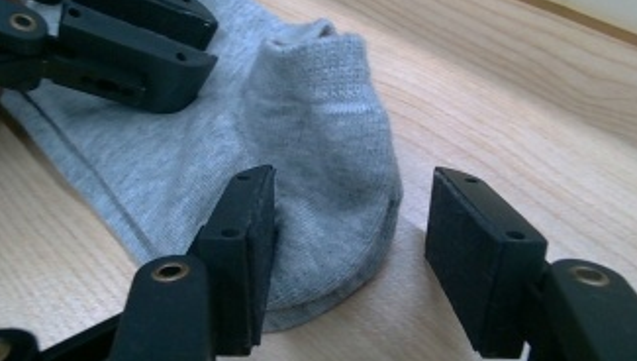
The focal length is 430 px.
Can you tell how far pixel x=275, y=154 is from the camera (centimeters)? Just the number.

9.6

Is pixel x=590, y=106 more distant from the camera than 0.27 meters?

no

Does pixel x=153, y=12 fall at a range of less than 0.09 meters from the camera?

no

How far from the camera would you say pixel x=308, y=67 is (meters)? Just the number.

0.082

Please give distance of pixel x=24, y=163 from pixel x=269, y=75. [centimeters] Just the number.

9.6

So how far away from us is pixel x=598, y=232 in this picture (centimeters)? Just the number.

10.7

